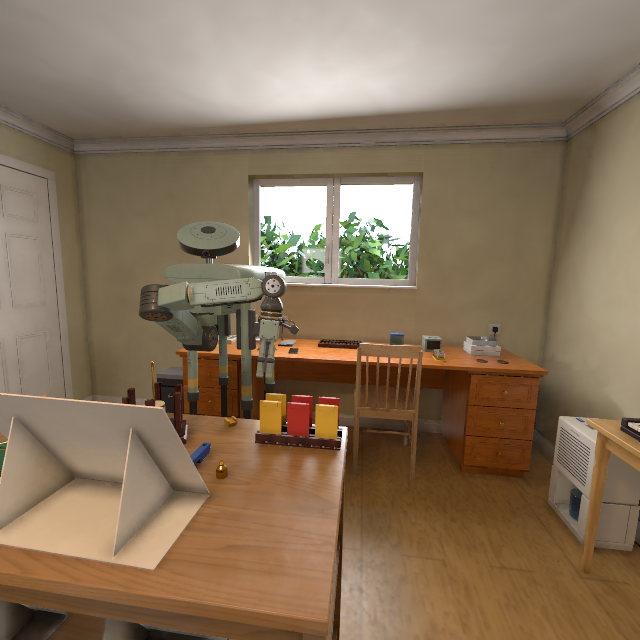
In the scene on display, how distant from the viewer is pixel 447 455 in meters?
2.414

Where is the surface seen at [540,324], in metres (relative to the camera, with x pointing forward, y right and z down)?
(2.561, 1.721, 0.035)

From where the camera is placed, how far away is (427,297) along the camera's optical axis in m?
2.645

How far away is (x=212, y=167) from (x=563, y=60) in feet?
7.807

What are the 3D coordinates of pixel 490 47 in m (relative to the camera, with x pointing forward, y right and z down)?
(1.565, 0.813, -1.299)

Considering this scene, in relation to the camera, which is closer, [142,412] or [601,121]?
[142,412]

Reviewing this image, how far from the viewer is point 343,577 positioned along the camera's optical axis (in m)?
1.417

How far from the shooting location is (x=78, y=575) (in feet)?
1.740

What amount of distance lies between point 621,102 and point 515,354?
169.4 centimetres

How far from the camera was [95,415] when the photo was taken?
58.9cm

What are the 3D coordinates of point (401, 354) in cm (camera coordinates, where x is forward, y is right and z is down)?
(200.0, 49.7, 21.0)

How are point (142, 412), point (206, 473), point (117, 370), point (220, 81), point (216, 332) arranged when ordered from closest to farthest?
point (142, 412)
point (206, 473)
point (216, 332)
point (220, 81)
point (117, 370)

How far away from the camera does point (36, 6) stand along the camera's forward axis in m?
1.380

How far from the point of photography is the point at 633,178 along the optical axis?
177.6 cm

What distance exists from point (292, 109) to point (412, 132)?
35.81 inches

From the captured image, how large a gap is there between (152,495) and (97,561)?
125mm

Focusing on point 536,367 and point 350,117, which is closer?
point 536,367

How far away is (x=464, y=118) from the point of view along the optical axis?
2.262 metres

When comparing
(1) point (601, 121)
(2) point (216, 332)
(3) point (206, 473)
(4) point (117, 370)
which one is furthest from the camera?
(4) point (117, 370)

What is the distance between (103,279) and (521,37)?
11.104 feet

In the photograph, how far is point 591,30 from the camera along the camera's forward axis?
4.741 ft

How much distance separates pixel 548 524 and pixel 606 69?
2411 mm

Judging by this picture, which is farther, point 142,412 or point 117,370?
point 117,370
